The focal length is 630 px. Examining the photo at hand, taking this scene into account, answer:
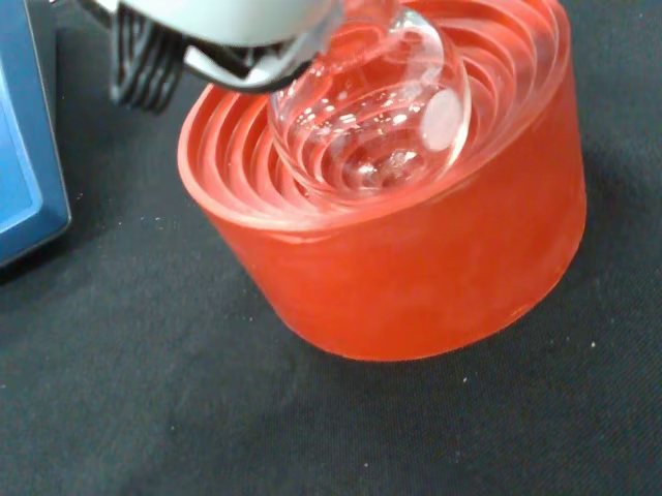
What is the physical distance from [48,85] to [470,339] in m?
0.252

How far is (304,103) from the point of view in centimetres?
14.8

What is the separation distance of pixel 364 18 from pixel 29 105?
171mm

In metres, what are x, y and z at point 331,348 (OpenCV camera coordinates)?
(-0.001, 0.025, 0.160)

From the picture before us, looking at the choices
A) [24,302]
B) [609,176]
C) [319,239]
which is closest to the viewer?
[319,239]

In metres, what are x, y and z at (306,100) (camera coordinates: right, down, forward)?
(-0.006, -0.035, 0.147)

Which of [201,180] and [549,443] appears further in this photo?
[201,180]

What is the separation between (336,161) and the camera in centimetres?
14.9

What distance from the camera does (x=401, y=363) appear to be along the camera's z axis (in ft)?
0.501

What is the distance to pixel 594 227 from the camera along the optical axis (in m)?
0.160

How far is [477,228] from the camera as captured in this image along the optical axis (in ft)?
0.414

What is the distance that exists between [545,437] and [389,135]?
73 millimetres

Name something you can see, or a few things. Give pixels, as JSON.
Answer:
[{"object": "clear bulb", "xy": [372, 118]}]

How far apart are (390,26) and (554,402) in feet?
0.289

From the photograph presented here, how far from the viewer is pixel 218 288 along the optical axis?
0.634ft

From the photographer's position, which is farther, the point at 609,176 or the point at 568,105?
the point at 609,176

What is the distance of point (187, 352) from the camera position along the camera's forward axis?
0.180 m

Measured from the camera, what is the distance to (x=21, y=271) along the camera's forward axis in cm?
23.7
